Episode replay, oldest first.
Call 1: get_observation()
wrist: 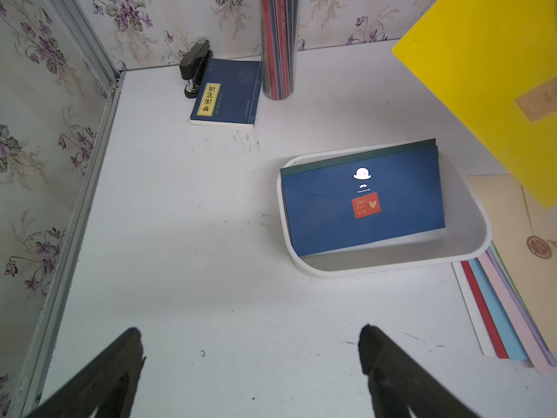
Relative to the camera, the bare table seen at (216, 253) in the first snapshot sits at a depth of 342 mm.
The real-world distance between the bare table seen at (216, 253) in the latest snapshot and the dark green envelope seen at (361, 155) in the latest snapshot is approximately 238 mm.
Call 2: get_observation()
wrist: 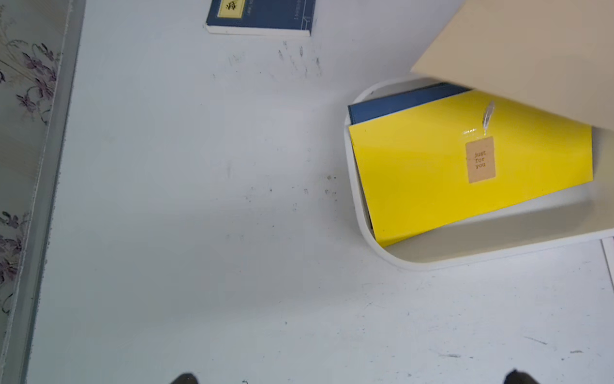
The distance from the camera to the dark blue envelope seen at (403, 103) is 262 mm.
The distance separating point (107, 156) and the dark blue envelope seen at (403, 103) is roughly 326 mm.
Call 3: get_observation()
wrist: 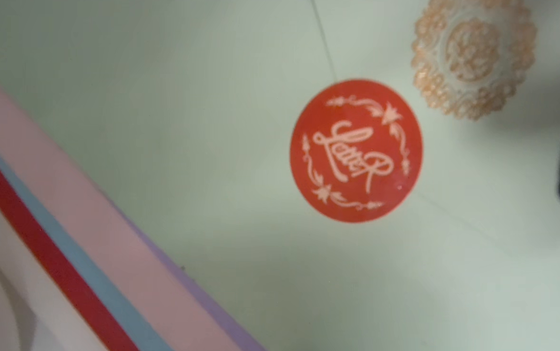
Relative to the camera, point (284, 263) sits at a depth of 87 mm.
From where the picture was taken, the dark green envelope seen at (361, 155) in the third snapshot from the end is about 314 mm away.
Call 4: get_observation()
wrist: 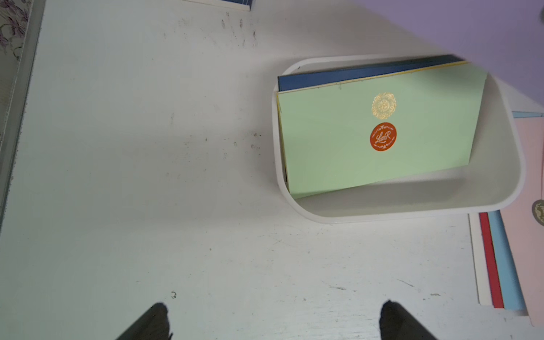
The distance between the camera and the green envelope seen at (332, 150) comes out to 252 mm.
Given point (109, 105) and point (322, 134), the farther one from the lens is point (109, 105).
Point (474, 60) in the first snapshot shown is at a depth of 180 mm.
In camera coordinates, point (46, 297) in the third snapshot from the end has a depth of 356 mm.
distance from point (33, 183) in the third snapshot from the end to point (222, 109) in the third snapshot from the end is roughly 254 mm
